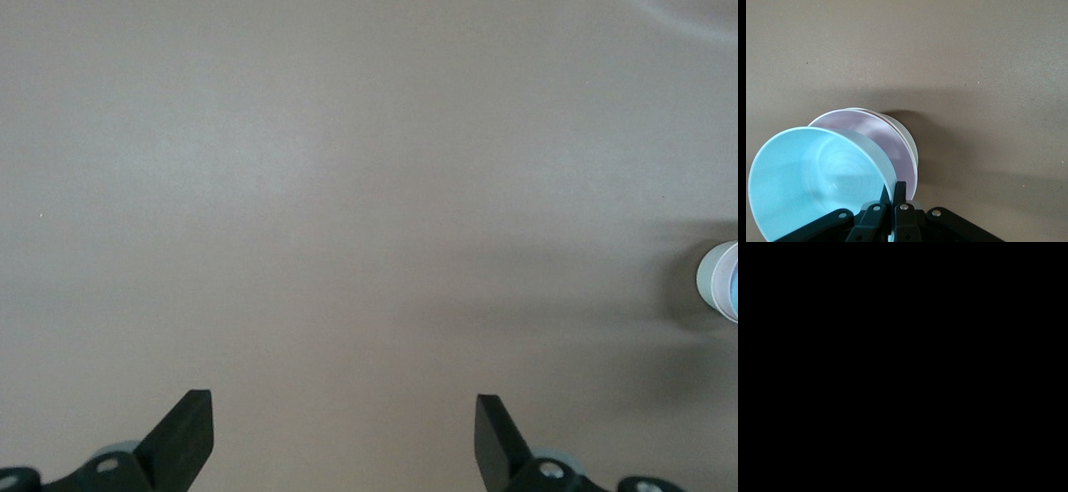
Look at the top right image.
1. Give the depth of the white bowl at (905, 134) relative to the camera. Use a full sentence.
The white bowl at (905, 134) sits 7.8 in from the camera.
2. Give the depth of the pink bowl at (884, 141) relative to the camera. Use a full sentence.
The pink bowl at (884, 141) sits 7.2 in from the camera.
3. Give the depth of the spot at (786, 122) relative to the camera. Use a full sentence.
The spot at (786, 122) sits 10.4 in from the camera.
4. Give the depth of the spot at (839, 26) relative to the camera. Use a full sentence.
The spot at (839, 26) sits 8.7 in from the camera.
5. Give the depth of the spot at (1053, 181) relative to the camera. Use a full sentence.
The spot at (1053, 181) sits 7.1 in from the camera.
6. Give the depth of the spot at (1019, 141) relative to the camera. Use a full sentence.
The spot at (1019, 141) sits 7.3 in from the camera.
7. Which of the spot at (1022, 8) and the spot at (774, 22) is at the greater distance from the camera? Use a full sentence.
Between the spot at (774, 22) and the spot at (1022, 8), the one that lies farther from the camera is the spot at (774, 22).
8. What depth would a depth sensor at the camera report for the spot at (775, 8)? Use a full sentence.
In camera coordinates, the spot at (775, 8) has a depth of 9.6 in.
